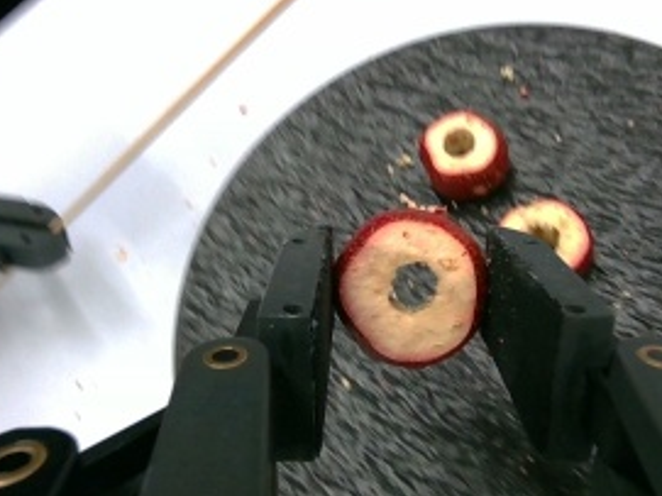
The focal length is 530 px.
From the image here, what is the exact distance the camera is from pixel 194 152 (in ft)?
0.889

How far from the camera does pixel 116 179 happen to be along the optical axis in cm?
28.7

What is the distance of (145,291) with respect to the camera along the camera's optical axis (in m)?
0.245

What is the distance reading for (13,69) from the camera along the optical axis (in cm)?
38.2

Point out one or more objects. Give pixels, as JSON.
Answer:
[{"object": "fruit slice", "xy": [411, 289]}]

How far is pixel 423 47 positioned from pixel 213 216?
10.9 cm

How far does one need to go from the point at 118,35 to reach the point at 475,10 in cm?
23.5

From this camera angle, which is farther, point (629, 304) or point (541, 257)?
point (629, 304)

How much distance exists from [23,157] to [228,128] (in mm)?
148

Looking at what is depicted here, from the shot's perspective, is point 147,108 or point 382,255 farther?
point 147,108

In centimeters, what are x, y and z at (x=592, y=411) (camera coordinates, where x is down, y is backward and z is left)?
(2.2, -6.9, -3.5)

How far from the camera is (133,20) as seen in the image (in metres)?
0.350

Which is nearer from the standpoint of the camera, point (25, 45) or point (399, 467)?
point (399, 467)

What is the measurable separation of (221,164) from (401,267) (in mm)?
192

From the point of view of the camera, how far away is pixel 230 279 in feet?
0.674

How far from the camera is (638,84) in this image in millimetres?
171

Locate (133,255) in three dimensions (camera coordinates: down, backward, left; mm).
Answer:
(3, -257, 93)

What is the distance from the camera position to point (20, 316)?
26.9cm
